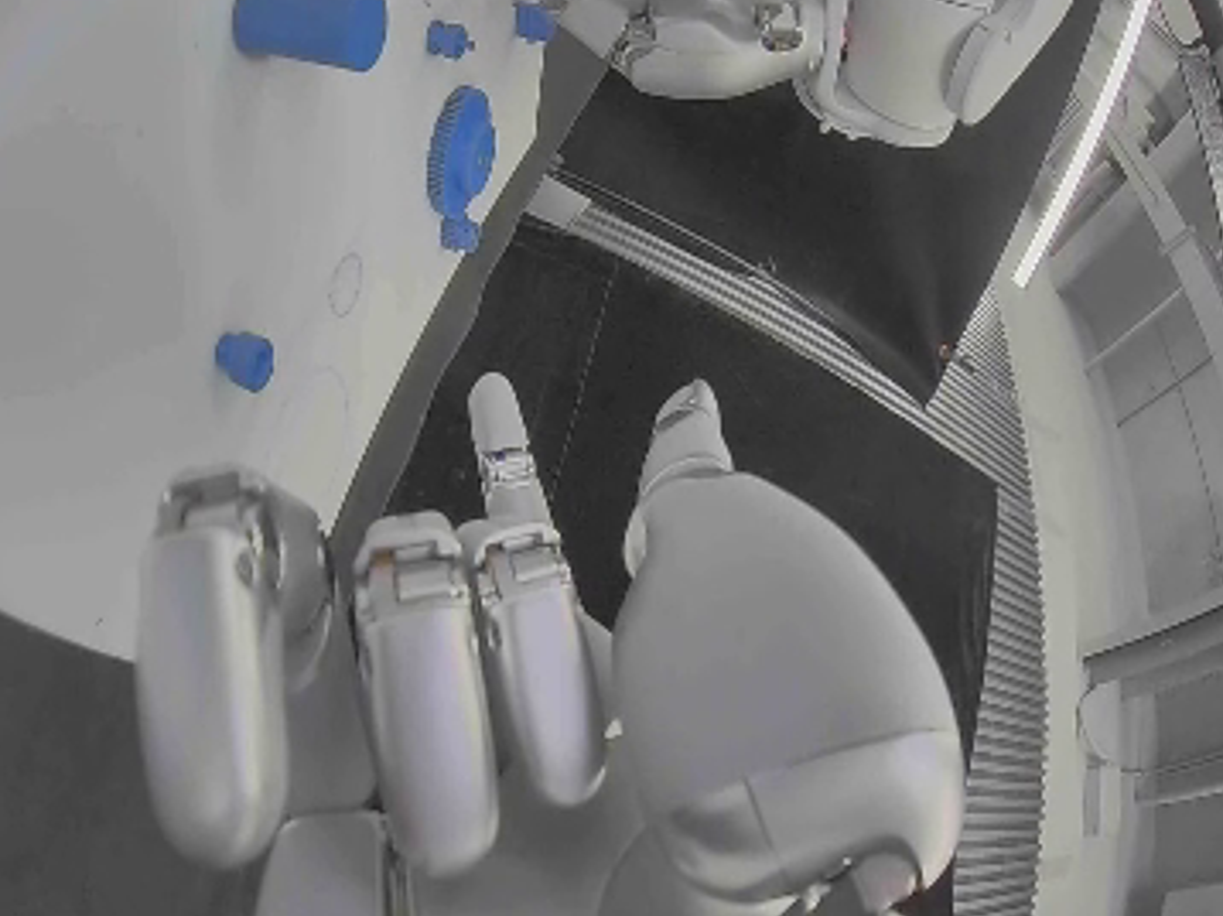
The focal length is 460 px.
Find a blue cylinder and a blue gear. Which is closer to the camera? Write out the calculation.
Blue cylinder: at (329, 22), depth ≈ 7.0 cm
Blue gear: at (466, 138), depth ≈ 22.0 cm
Compare the depths: 7.0 < 22.0
Answer: blue cylinder
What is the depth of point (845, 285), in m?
1.060
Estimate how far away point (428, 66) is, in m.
0.179
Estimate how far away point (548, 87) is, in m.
0.369
